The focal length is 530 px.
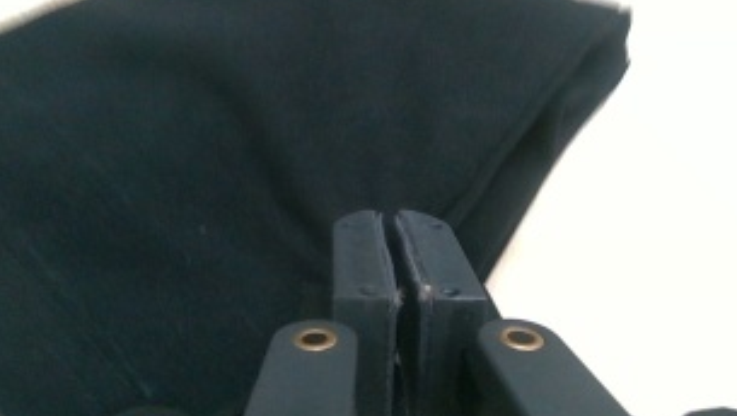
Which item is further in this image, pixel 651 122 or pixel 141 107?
pixel 651 122

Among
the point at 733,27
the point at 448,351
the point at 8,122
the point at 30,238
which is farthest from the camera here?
the point at 733,27

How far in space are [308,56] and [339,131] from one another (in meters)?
0.035

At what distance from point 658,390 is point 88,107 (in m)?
0.191

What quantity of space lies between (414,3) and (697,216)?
0.125m

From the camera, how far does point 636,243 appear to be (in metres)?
0.169

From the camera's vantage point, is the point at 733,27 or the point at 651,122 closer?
the point at 651,122

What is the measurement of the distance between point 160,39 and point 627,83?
0.575ft

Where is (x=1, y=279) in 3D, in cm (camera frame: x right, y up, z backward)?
(-9.3, -1.8, -12.6)

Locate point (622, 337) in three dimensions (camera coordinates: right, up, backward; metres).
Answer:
(0.072, -0.037, -0.152)

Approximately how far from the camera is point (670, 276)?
0.164m

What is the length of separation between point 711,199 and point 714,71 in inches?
2.61

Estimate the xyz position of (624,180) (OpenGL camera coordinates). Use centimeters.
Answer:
(8.6, 0.9, -18.2)

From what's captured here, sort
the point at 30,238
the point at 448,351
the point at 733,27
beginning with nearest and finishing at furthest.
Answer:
the point at 448,351, the point at 30,238, the point at 733,27

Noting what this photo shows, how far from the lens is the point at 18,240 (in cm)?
13.6

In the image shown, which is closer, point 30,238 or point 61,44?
point 30,238

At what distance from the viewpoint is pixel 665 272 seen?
16.5 centimetres

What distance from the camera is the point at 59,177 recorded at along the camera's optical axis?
0.508 ft

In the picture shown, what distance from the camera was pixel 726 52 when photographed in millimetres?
224

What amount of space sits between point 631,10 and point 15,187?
245mm

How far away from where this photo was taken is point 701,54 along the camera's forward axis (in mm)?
222

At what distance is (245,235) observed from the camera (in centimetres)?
15.4

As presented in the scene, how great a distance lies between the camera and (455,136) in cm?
17.3
